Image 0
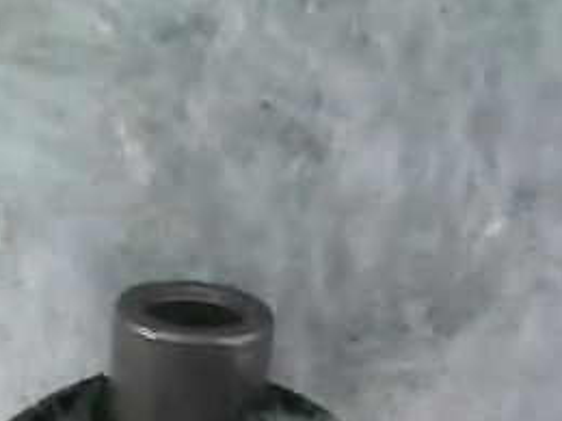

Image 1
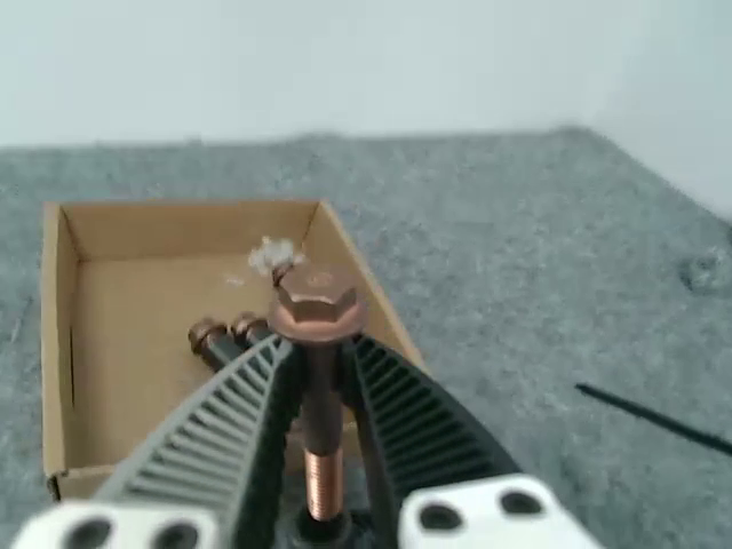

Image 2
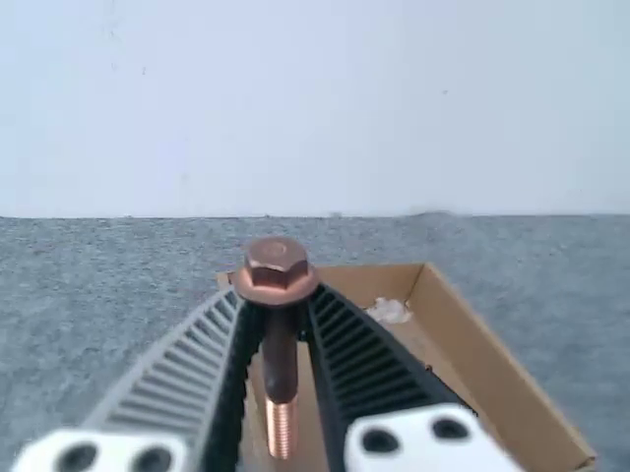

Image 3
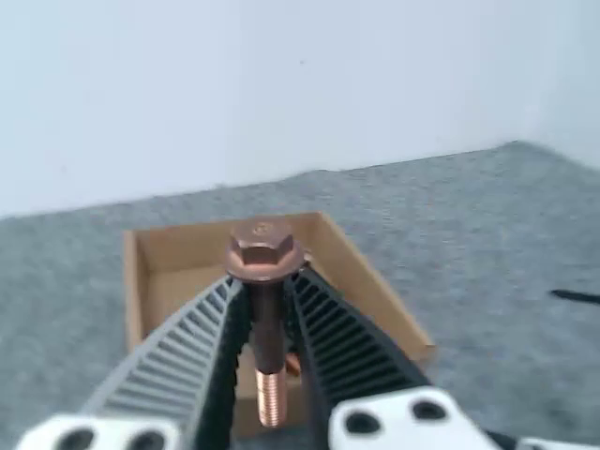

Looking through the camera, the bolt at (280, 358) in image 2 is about 12.6 cm away.
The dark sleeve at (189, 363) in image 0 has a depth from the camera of 10.6 cm.
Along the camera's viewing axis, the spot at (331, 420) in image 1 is 13.4 cm out.
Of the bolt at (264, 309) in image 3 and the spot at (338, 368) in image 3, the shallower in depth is the spot at (338, 368) in image 3.
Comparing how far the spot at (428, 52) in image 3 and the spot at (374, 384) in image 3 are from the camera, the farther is the spot at (428, 52) in image 3.
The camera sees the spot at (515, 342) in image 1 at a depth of 36.5 cm.
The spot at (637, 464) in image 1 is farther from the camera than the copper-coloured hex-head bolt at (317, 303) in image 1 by 18.0 cm.
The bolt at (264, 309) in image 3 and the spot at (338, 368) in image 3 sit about 3.7 cm from each other.
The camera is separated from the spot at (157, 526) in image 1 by 6.9 cm.
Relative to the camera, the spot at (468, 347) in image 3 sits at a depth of 27.8 cm.
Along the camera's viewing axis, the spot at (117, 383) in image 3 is 8.3 cm out.
